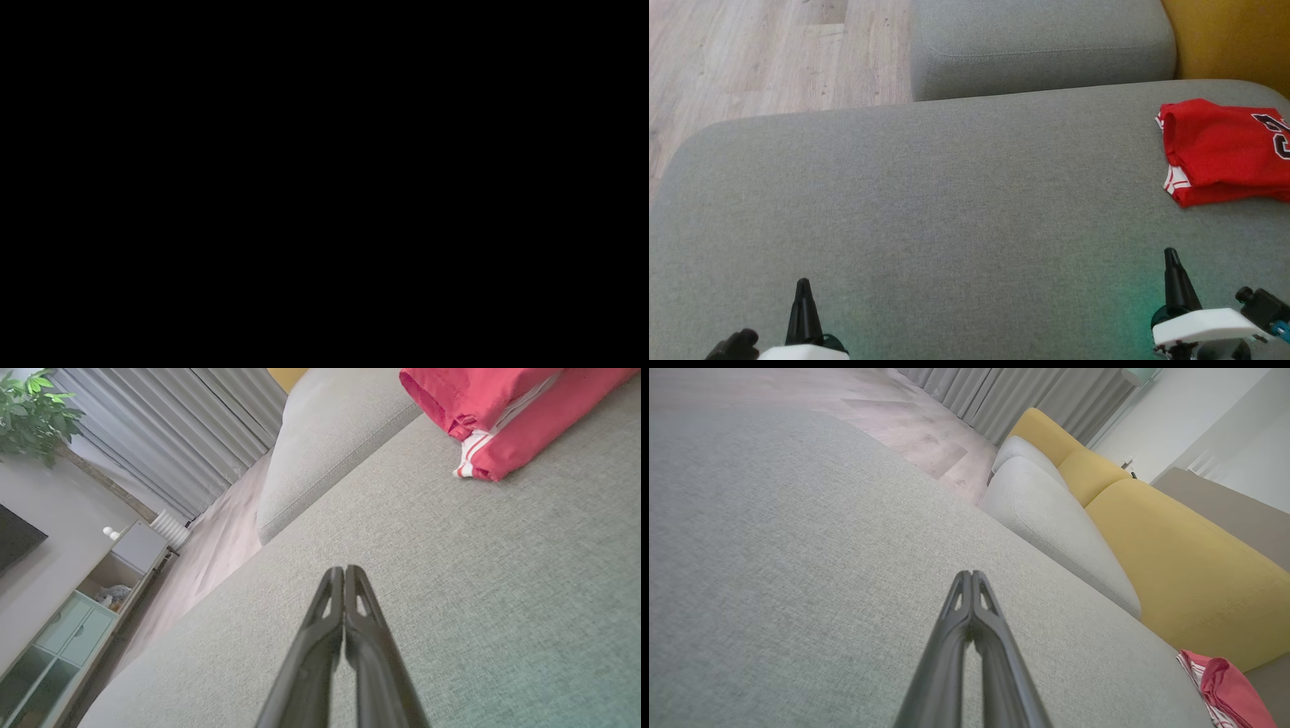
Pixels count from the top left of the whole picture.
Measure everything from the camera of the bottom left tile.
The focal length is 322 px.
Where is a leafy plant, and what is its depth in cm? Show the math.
Location: (26, 413)
Endpoints: (24, 453), (33, 373)
Size in pixels = √((33 − 24)² + (453 − 373)²) = 81 px
True size ≈ 66.5 cm
Depth = focal length × true size ÷ size in pixels = 322 × 66.5 ÷ 81 = 264.4 cm
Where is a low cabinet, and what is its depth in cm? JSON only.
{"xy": [73, 628], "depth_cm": 190.9}
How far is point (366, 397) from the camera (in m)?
0.663
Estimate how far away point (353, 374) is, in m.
0.941
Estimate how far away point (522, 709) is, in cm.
12.6
